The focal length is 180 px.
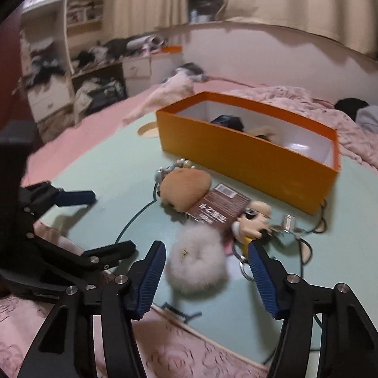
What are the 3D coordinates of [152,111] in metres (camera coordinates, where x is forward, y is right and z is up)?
(0.459, -0.105, 0.215)

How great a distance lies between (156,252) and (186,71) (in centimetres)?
160.1

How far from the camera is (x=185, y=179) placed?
0.179 metres

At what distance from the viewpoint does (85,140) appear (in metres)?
0.692

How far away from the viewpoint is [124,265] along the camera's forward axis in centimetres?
15.1

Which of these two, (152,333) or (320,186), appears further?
(320,186)

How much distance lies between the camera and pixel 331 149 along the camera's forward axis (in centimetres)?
19.7

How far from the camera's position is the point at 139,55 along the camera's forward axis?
1.213 meters

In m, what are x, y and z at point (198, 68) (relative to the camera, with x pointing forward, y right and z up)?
(1.319, 0.056, 1.062)

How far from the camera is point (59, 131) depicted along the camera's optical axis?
4.849ft

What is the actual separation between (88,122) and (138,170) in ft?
2.978

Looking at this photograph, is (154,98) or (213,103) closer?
(213,103)

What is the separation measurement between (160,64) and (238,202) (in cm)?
154.5

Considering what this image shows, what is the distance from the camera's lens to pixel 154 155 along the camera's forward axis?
0.898ft

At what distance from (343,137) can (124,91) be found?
5.891 feet

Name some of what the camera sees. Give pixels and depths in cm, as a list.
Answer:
- brown carton [221, 208]: 16.6 cm
- tan plush [184, 186]: 17.4 cm
- white fluffy pompom [197, 266]: 12.2 cm
- orange box [247, 148]: 17.6 cm

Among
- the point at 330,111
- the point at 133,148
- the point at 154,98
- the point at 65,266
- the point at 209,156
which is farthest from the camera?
the point at 330,111

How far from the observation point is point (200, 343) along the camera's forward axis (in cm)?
9.8
